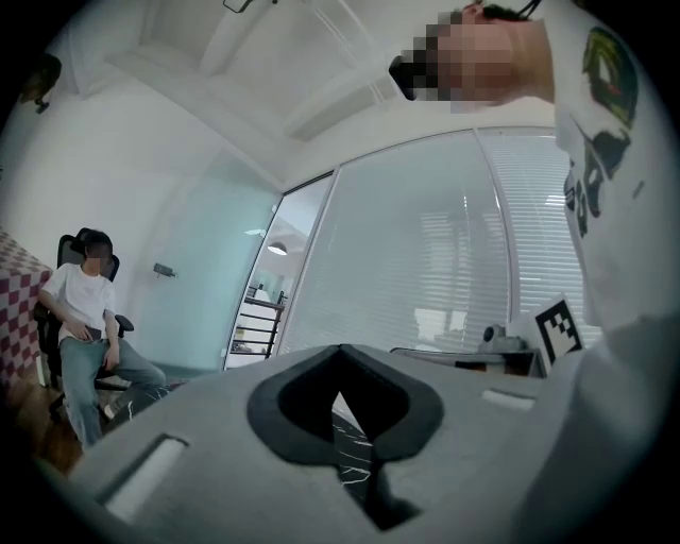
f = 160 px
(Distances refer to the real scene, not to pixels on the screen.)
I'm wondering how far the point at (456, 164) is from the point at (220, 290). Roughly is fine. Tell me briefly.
My estimate is 7 feet.
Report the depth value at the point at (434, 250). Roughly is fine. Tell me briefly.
Somewhere near 2 feet.
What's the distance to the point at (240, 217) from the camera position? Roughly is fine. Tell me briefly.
That's 5 feet.
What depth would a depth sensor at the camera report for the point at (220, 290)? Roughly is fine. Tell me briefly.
Approximately 5 feet.
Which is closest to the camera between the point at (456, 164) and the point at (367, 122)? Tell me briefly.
The point at (456, 164) sits closer.
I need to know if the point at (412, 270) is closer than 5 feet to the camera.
Yes.
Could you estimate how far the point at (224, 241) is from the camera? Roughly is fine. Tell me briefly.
About 5 feet.
